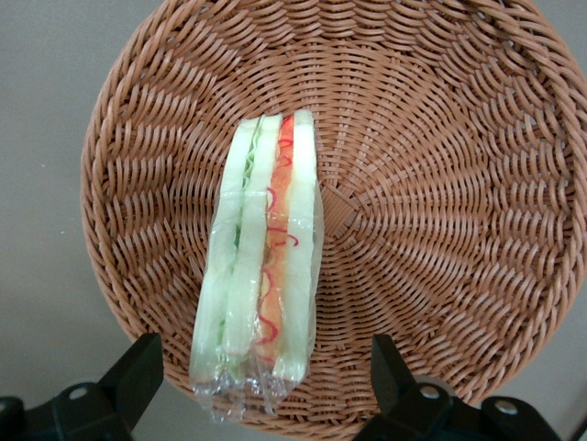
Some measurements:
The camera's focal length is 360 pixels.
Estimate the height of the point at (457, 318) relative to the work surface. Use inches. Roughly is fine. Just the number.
1
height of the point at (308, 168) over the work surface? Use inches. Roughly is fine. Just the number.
3
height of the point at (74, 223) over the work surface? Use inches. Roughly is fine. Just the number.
0
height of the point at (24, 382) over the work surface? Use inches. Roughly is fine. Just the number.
0
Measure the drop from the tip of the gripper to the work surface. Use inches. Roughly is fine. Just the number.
4
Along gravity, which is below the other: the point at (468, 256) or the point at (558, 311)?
point at (468, 256)
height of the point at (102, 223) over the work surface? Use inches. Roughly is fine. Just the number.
2
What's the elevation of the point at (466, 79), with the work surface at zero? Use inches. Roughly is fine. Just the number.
1
